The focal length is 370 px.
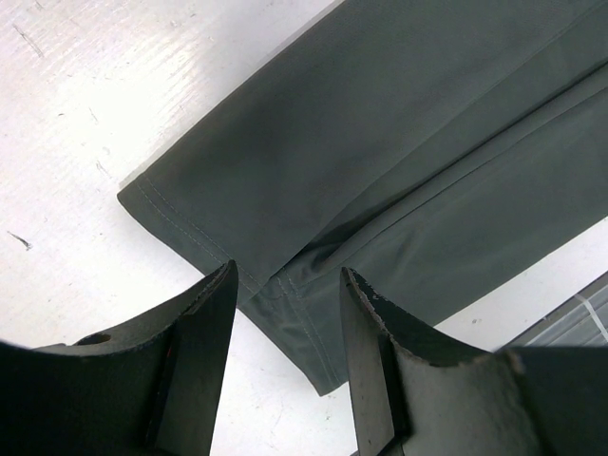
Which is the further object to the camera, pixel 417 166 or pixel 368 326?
pixel 417 166

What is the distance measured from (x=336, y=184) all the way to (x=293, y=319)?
0.311ft

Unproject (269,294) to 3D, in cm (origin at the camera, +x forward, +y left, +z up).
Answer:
(24.0, 2.1, -4.2)

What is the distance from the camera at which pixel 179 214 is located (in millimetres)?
213

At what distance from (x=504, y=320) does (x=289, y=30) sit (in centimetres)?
27.9

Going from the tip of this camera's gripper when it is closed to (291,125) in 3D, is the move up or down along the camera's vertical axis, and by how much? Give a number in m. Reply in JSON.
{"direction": "up", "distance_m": 0.078}

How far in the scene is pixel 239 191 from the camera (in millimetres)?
217

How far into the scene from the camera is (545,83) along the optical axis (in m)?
0.23

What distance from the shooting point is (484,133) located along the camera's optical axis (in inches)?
9.34

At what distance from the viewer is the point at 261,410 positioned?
29.4 centimetres

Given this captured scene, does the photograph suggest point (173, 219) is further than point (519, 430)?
Yes

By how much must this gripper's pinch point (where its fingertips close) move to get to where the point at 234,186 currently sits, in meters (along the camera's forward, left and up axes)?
(0.066, 0.034, 0.043)

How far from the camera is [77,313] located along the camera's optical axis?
0.23 m

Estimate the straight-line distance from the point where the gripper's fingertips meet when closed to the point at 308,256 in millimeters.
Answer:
89

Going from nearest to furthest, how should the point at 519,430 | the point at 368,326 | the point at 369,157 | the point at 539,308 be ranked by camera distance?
the point at 519,430 → the point at 368,326 → the point at 369,157 → the point at 539,308

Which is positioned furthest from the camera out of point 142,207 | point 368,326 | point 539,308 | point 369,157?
point 539,308

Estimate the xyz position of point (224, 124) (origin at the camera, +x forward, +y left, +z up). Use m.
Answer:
(0.205, 0.043, 0.058)

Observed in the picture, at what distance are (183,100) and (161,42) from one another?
0.03 meters

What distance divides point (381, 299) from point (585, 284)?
0.986 feet

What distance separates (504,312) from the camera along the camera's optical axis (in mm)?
307

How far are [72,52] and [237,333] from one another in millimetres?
193

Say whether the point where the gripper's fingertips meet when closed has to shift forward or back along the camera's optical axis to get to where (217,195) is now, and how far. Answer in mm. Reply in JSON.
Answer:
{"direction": "forward", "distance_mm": 66}

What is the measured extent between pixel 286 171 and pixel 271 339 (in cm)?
12.0

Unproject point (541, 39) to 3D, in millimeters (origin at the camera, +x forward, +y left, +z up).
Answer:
(221, -143, 115)

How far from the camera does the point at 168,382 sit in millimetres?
76

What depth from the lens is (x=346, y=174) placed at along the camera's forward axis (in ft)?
0.77

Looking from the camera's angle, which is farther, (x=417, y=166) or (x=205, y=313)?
(x=417, y=166)
